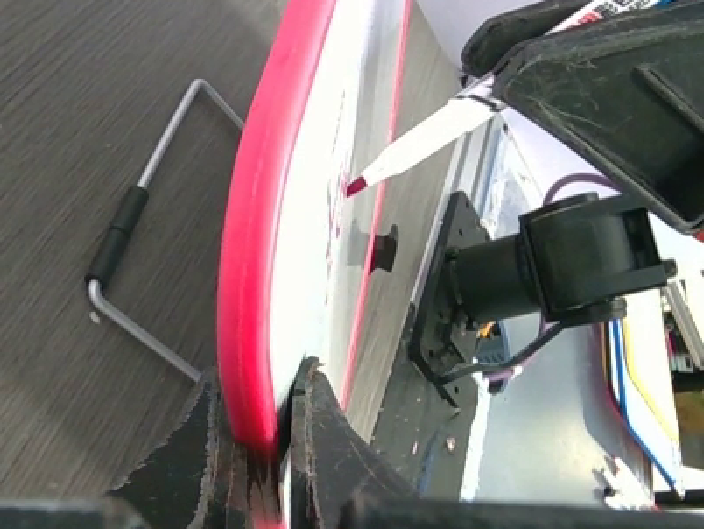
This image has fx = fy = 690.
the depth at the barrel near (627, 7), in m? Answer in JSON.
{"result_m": 0.178}
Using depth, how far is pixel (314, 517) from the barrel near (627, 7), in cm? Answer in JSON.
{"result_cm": 15.7}
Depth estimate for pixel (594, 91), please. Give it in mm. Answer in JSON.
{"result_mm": 181}
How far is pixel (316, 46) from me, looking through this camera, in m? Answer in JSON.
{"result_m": 0.105}
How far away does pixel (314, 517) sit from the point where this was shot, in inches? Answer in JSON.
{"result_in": 2.7}
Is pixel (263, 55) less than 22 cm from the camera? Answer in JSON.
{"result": false}
